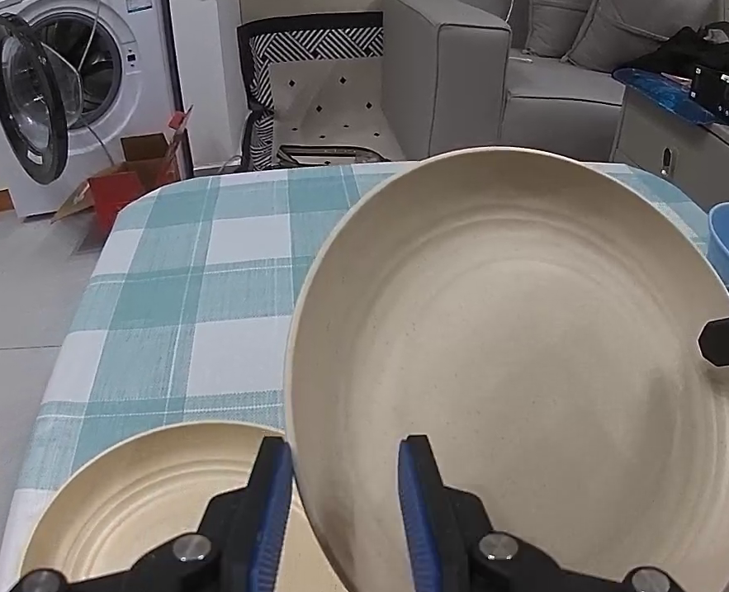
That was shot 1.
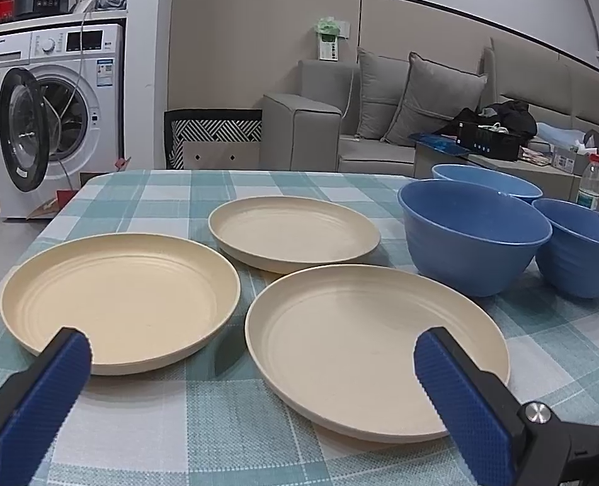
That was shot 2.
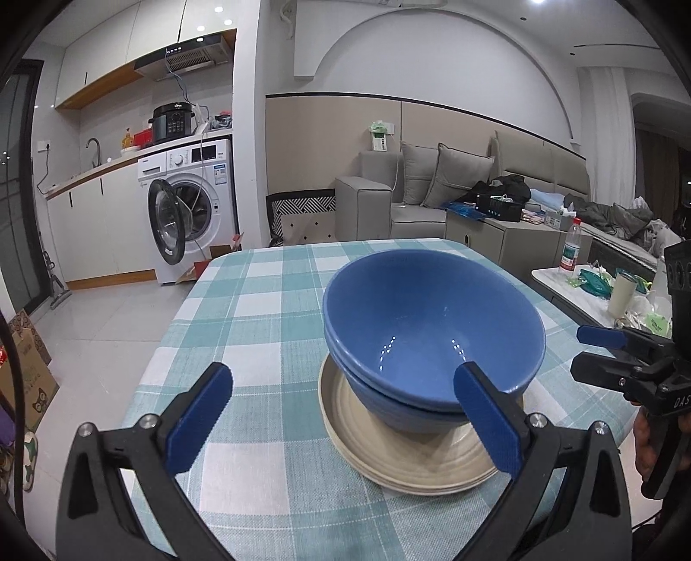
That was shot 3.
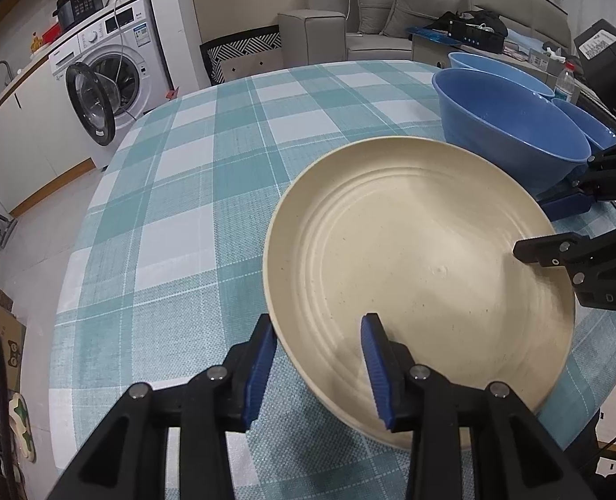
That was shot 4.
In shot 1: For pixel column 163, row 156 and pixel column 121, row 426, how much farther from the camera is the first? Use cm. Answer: Something like 99.4 centimeters.
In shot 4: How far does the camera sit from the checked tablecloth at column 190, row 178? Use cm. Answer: Close to 26.9 centimeters.
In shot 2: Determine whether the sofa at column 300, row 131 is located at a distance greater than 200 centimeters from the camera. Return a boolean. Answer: False
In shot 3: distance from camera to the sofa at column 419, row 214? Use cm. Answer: 148.1 centimeters or so.
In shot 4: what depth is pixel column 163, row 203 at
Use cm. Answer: That's 25.0 centimeters.
